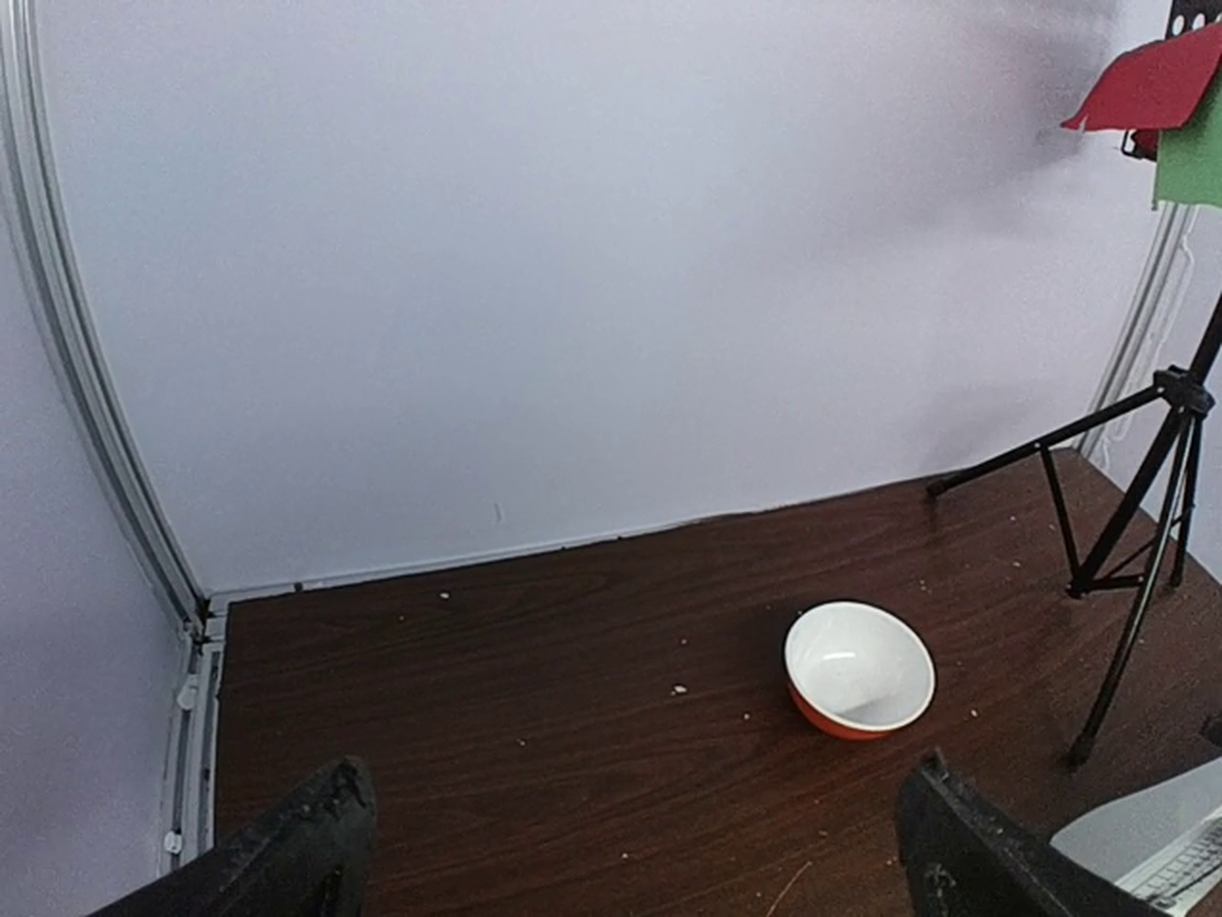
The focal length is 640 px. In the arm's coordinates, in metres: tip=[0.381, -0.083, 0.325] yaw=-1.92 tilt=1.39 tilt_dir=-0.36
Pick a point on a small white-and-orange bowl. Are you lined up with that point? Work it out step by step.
Small white-and-orange bowl: at (860, 667)
Spot straight below the gripper: below the image
Gap right in the image ≈ 0.194 m
Gap up in the image ≈ 0.254 m
Image right, in the arm's axes = (cos(yaw), sin(yaw)) = (cos(-1.92), sin(-1.92)) = (-0.342, -0.940)
Image up, in the arm's axes = (-sin(yaw), cos(yaw)) = (0.940, -0.342)
Move = gap right × image right + gap up × image up = 0.194 × (-0.342, -0.940) + 0.254 × (0.940, -0.342) = (0.172, -0.269) m
New position = tip + move = (0.381, -0.083) + (0.172, -0.269) = (0.553, -0.352) m
Length of the move = √(0.172² + (-0.269)²) = 0.319 m
Lined up (within 0.02 m)? 0.319 ≥ 0.02, so no
